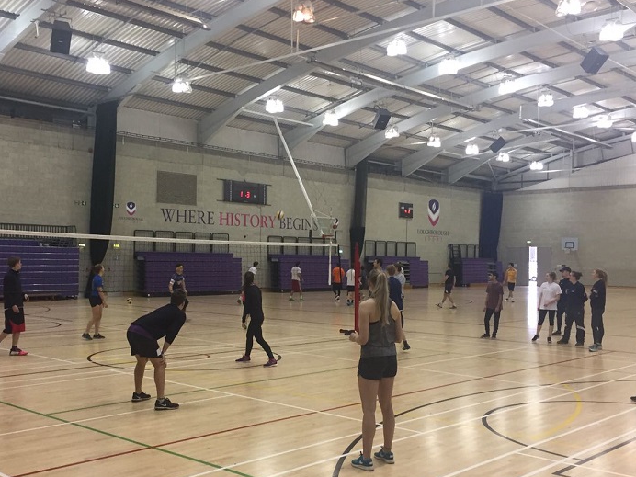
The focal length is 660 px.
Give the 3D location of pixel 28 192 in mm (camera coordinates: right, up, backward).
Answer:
(-11188, 1778, -25238)

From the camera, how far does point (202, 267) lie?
97.6ft

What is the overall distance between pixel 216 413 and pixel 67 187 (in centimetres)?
2080

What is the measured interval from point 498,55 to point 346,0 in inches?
271

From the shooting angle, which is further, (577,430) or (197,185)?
(197,185)

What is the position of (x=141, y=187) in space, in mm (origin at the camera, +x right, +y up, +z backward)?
(-7659, 2235, -28589)

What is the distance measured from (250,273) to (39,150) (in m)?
17.9

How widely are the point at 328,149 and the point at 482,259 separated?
15.1 meters

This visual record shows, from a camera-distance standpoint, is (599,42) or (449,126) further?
(449,126)

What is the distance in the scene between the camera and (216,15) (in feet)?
73.0

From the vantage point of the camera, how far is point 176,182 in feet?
97.9

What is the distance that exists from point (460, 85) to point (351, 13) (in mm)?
9710

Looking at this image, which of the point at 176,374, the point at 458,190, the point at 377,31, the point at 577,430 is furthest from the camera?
the point at 458,190

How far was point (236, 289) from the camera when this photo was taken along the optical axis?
103 ft

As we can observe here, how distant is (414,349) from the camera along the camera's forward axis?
46.1 ft

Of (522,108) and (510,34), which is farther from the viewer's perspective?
(522,108)

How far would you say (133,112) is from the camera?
28.4m

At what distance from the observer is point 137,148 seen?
28468mm

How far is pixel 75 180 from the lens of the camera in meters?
26.7

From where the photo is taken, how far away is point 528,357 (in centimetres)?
1312

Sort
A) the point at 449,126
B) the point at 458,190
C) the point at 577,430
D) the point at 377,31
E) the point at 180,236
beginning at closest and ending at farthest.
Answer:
the point at 577,430
the point at 377,31
the point at 180,236
the point at 449,126
the point at 458,190

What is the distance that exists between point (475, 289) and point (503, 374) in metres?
31.7

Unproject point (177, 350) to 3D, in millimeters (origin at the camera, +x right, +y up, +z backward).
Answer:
(-2871, -2296, -13405)
